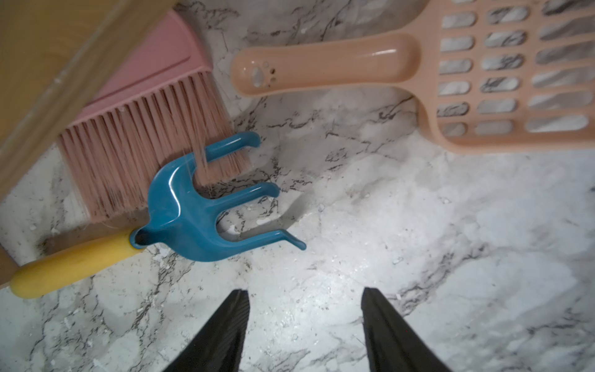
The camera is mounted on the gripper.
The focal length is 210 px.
[request] For the next grasp on the yellow handle at (60, 269), shift left or shift right?
[reply] left
[request] Please report the distance between the lens and the yellow handle at (60, 269). (in meters)
[reply] 0.143
